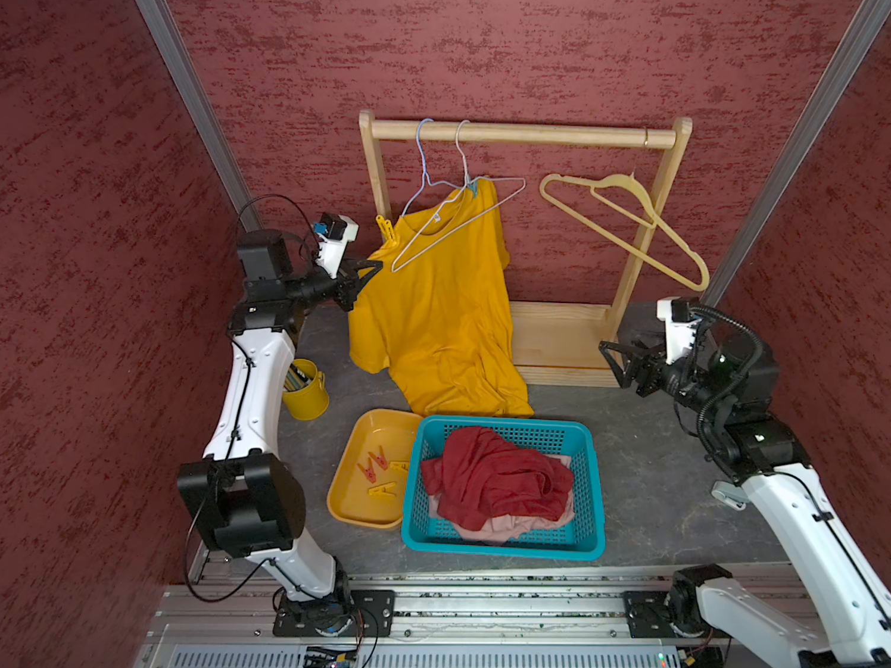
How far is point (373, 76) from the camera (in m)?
0.801
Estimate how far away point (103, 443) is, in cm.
64.6
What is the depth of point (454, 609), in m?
0.767
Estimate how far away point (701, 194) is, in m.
0.991
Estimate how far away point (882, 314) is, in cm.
72.2
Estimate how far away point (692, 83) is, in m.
0.810
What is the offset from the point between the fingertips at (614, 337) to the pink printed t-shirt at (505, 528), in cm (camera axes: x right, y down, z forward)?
-17.0, 35.3, 10.6
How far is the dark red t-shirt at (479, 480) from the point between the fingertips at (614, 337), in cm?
33.9
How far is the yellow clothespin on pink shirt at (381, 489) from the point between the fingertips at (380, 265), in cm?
45.4
